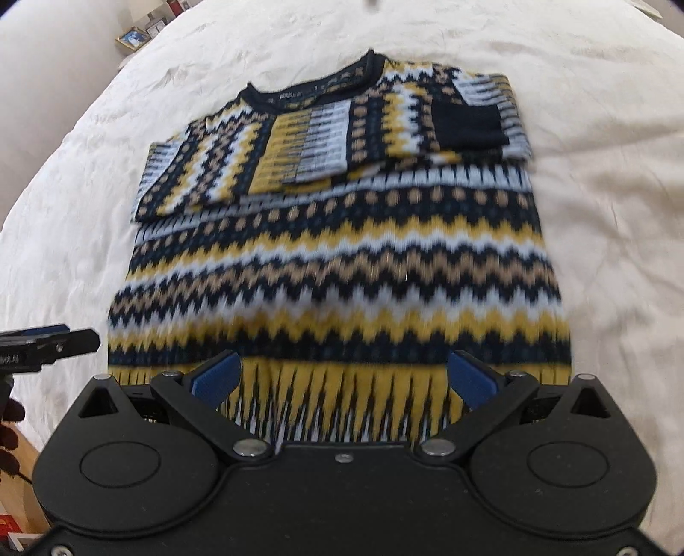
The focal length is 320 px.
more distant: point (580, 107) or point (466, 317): point (580, 107)
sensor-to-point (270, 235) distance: 24.6cm
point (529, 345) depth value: 16.8cm
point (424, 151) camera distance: 24.1cm
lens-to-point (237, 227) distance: 25.9cm
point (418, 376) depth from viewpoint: 17.7cm
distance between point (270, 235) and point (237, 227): 3.7cm
